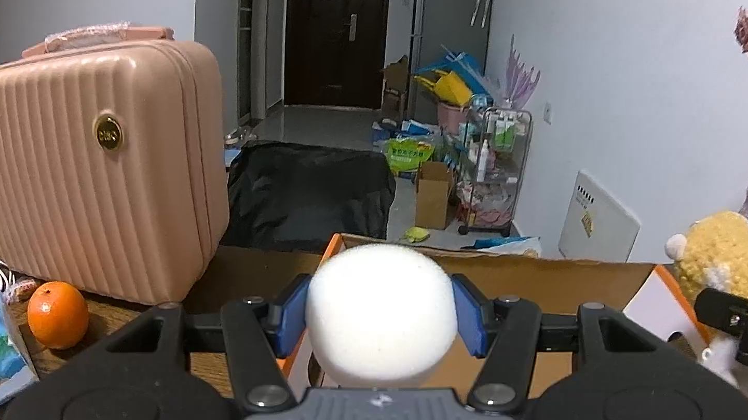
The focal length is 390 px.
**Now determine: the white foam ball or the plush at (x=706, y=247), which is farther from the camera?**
the plush

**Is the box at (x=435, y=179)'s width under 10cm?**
no

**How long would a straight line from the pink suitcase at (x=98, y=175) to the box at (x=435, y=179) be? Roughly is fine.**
roughly 185cm

